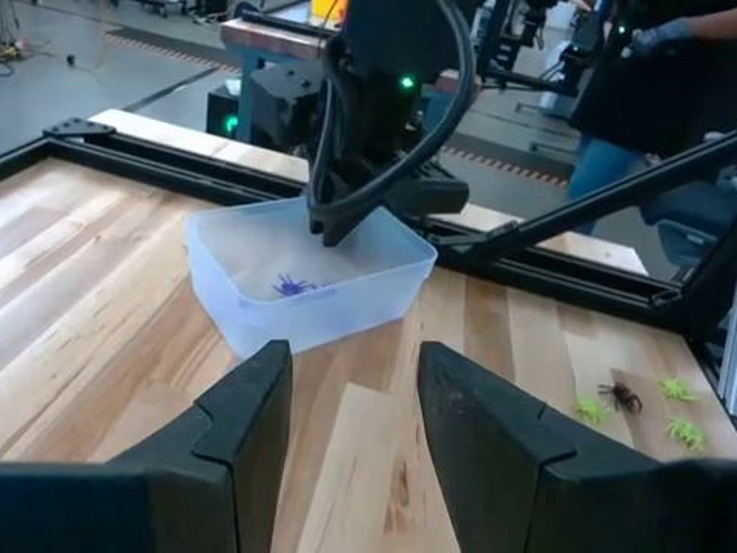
Q1. Is the horizontal gap from the black spider seen at (x=624, y=397) to the right edge bigger than half the image width? Format: JSON
A1. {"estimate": "no"}

Q2. Would shoving the spiky yellow-green plastic spider seen at (x=685, y=430) rightward bring it closer to the middle of the picture? Format: JSON
A2. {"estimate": "no"}

